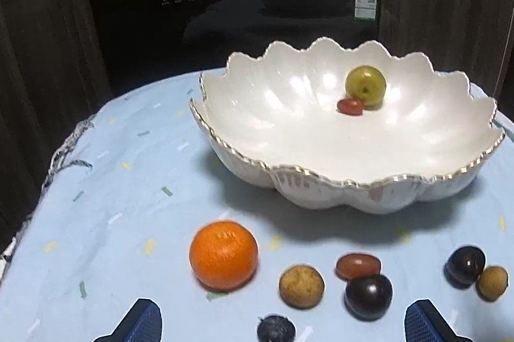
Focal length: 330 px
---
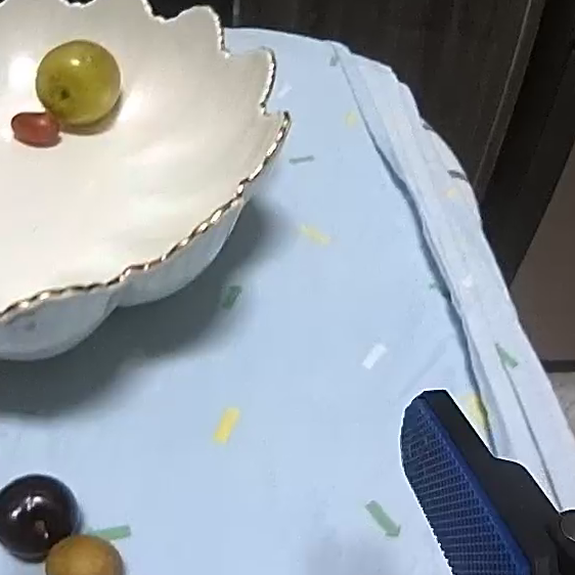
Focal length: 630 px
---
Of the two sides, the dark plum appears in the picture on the left.
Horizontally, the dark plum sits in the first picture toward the right.
